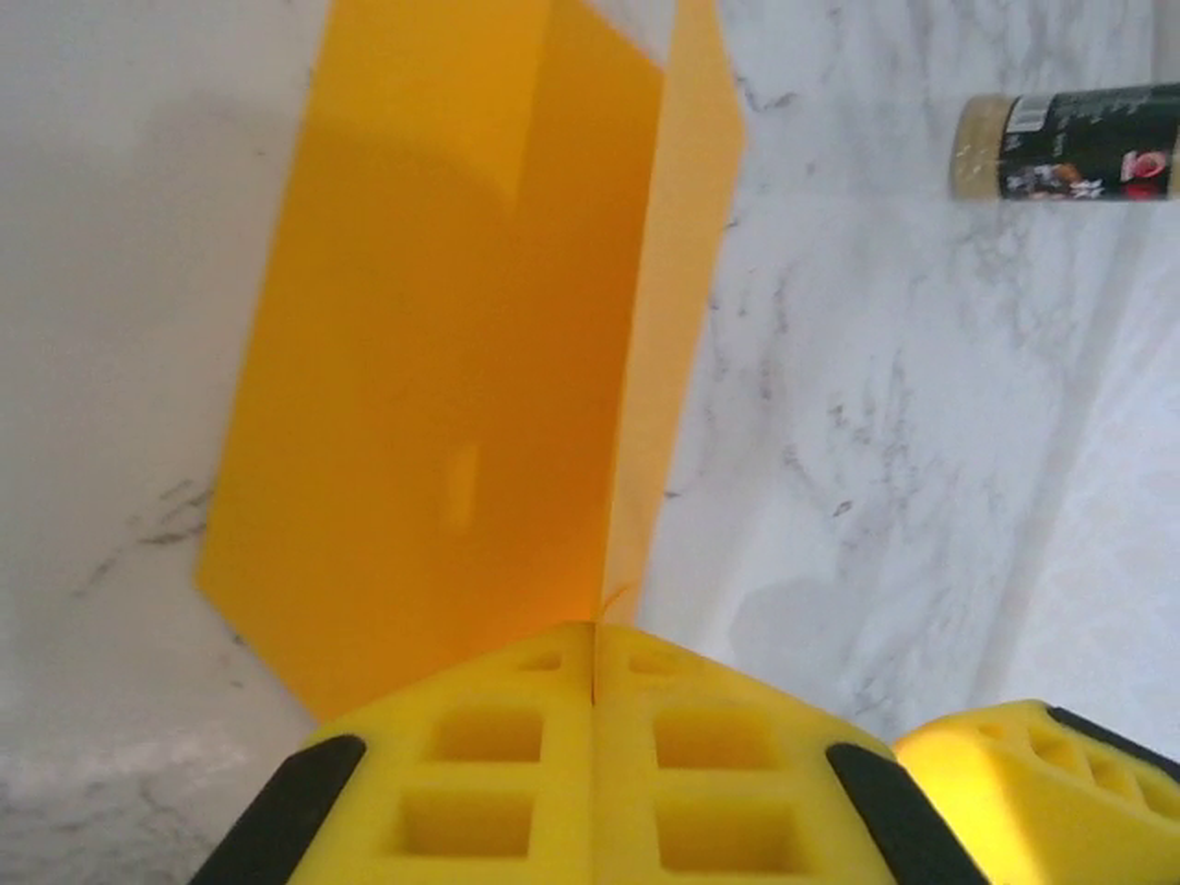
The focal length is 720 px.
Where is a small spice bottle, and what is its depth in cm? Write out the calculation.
Location: (1099, 142)
Endpoints: (1065, 93), (1065, 198)
Size in pixels = 198 - 93 = 105 px
True size ≈ 3.4 cm
Depth = focal length × true size / size in pixels = 720 × 3.4 / 105 = 23.3 cm
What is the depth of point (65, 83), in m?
0.073
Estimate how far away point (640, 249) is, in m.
0.144
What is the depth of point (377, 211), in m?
0.101
